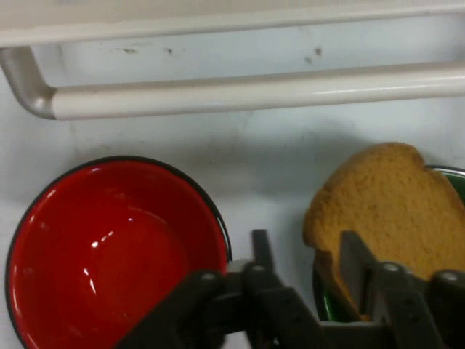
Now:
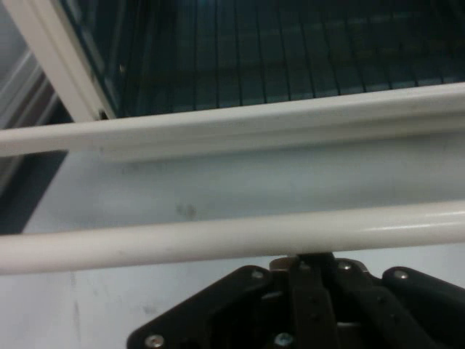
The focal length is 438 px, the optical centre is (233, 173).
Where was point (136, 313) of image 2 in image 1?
[117, 55]
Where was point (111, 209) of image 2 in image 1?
out of view
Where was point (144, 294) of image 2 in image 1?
[124, 39]
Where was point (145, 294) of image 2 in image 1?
[125, 39]
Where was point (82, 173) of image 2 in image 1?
out of view
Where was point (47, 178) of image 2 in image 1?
out of view
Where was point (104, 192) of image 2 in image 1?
out of view
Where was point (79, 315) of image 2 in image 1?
[64, 57]
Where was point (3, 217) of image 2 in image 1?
out of view
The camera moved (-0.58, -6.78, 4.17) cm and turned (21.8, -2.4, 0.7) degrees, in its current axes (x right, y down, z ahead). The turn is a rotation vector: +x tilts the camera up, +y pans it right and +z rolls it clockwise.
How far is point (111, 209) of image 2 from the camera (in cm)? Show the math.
Match in image 1: out of view, so can't triangulate
Depth by eye ≈ 44.8 cm
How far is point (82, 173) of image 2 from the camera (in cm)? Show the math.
Match in image 1: out of view, so can't triangulate
Depth by eye ≈ 48.0 cm
